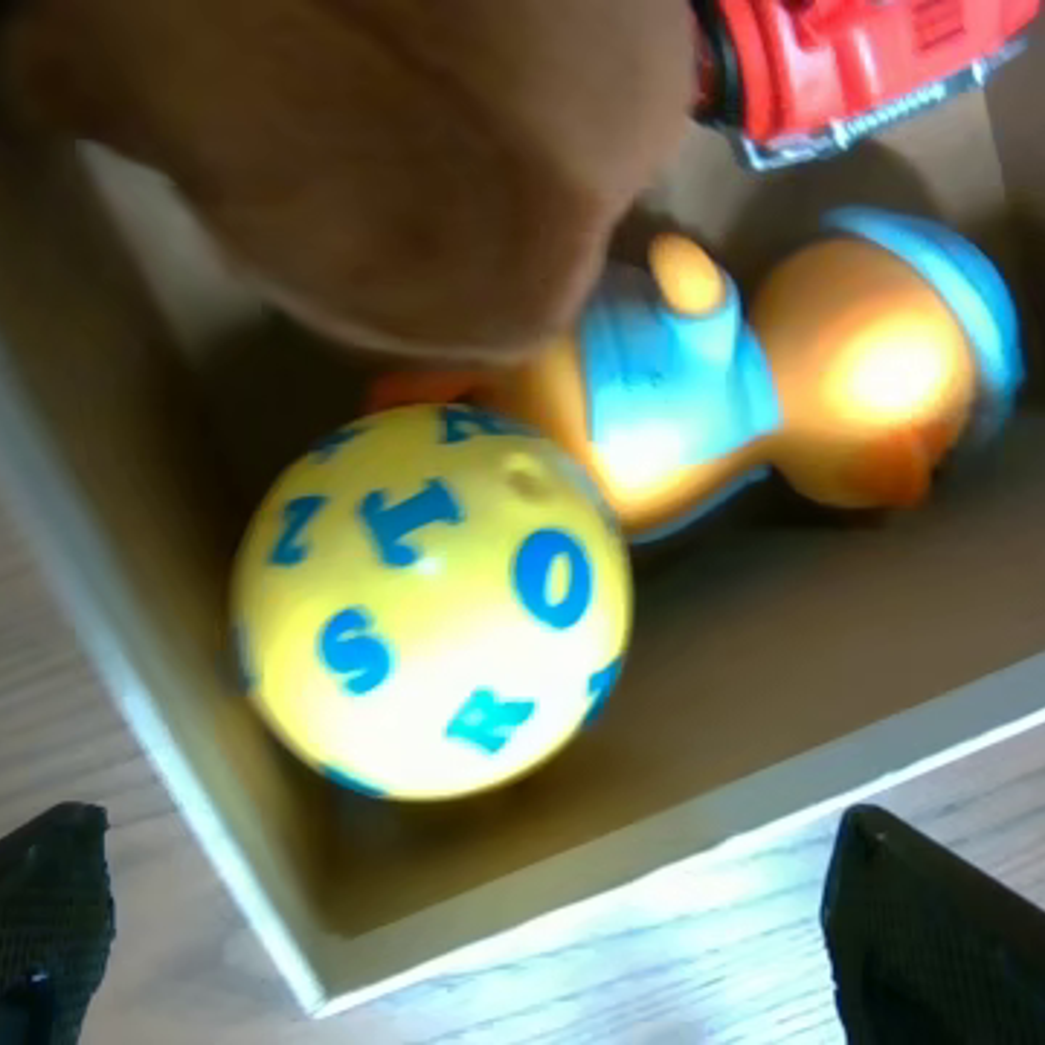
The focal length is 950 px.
Prompt: If the image were wrongly displayed as its mirror image, which way would one look from the red toy truck to find the lettered ball, right or left?
Response: right

Prompt: Were the wrist camera rolled upside down about its lens axis, would the lettered ball show up to the right or left of the red toy truck?
Response: right

